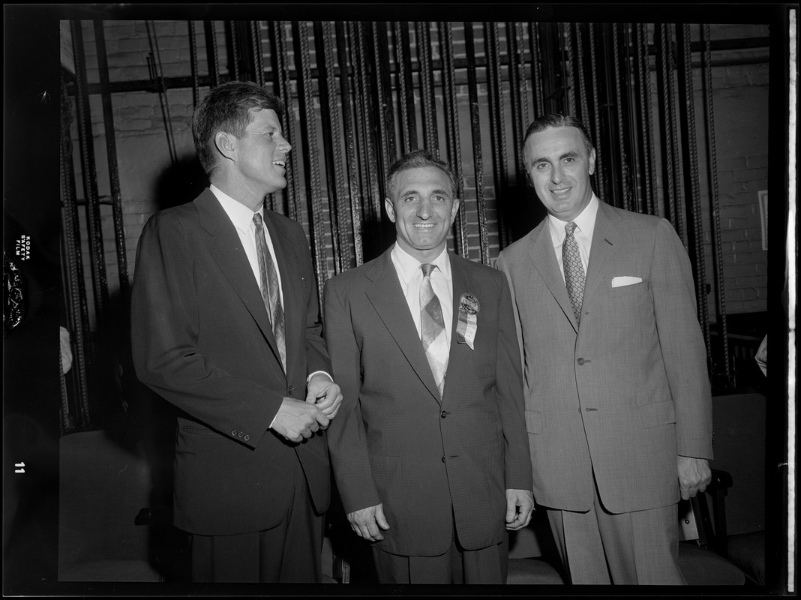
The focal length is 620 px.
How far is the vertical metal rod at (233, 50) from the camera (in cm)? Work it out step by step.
Endpoints: (229, 21), (236, 80)
True span ≈ 28.3 cm
Span in the image = √((236 − 229)² + (80 − 21)²) = 59 px
Distance from the camera = focal length × true span ÷ span in the image = 620 × 28.3 ÷ 59 = 297.4 cm
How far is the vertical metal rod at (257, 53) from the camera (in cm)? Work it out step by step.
Endpoints: (254, 21), (260, 85)
True span ≈ 29.7 cm
Span in the image = √((260 − 254)² + (85 − 21)²) = 64 px
Distance from the camera = focal length × true span ÷ span in the image = 620 × 29.7 ÷ 64 = 287.7 cm
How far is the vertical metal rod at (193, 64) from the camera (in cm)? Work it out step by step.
Endpoints: (191, 20), (197, 104)
True span ≈ 37.8 cm
Span in the image = √((197 − 191)² + (104 − 20)²) = 84 px
Distance from the camera = focal length × true span ÷ span in the image = 620 × 37.8 ÷ 84 = 279.0 cm
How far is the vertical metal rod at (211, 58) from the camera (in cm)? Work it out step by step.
Endpoints: (209, 20), (215, 86)
True span ≈ 30.8 cm
Span in the image = √((215 − 209)² + (86 − 20)²) = 66 px
Distance from the camera = focal length × true span ÷ span in the image = 620 × 30.8 ÷ 66 = 289.3 cm
